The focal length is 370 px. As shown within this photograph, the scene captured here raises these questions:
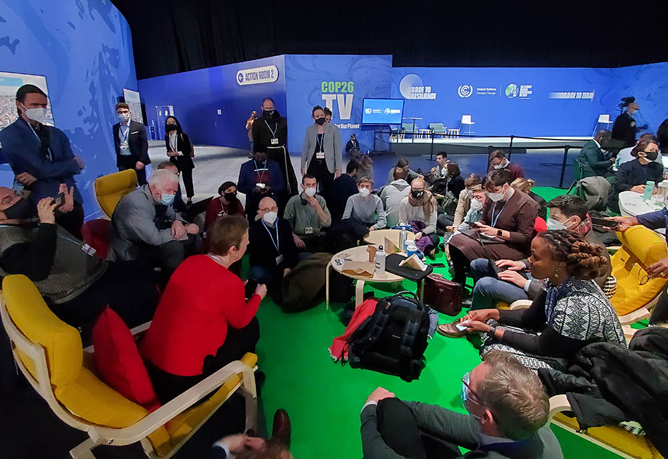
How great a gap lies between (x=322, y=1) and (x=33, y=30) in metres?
7.45

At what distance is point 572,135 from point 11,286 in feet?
56.9

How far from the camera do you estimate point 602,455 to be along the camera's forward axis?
2027mm

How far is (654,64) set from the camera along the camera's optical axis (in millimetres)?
12172

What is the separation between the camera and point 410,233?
411cm

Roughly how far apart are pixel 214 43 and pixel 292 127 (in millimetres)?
3136

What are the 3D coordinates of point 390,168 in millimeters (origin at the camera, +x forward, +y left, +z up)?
(9688, -1481, 1612)

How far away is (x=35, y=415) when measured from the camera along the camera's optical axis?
2268mm

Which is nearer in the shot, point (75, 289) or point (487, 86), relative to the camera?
point (75, 289)

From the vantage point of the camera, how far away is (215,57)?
10.2 m

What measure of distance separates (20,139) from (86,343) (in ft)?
6.94

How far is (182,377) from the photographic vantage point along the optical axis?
1.82 metres

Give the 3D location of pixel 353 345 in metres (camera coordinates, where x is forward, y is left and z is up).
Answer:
(2.71, -0.14, -0.85)

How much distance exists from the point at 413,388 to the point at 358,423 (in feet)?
1.61

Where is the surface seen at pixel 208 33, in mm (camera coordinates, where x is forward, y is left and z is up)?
(9781, 3317, 5201)

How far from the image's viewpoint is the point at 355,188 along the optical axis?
195 inches

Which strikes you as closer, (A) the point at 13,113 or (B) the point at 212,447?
(B) the point at 212,447

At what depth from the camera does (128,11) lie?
951 cm

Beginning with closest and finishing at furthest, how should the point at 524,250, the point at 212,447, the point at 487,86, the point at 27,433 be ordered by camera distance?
1. the point at 212,447
2. the point at 27,433
3. the point at 524,250
4. the point at 487,86

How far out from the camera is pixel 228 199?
399 centimetres

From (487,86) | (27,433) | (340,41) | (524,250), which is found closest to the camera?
(27,433)

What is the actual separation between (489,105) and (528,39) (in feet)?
8.08

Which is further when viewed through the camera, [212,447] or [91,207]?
[91,207]
